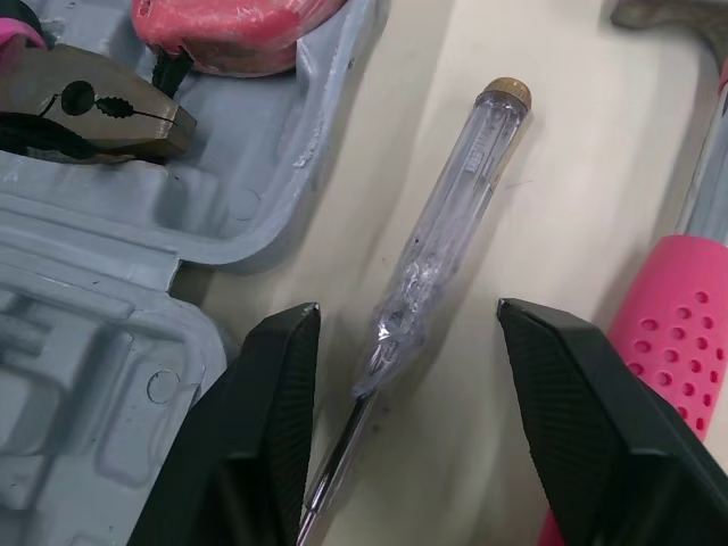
**Question:** Work out how far pixel column 236, row 309 is from pixel column 556, row 224. I need it in centimetres.
**Answer:** 8.4 centimeters

**Question:** What's the range from the camera to pixel column 236, row 309? I need it in centimetres.
**Answer:** 11.5 centimeters

**Question:** What distance separates pixel column 101, row 79 from the camera? I need it in centimetres.
**Answer:** 11.1 centimeters

**Question:** In the actual world, pixel column 83, row 102 is how far from pixel column 90, row 120? I need it in centimetres.
**Answer:** 0.6 centimeters

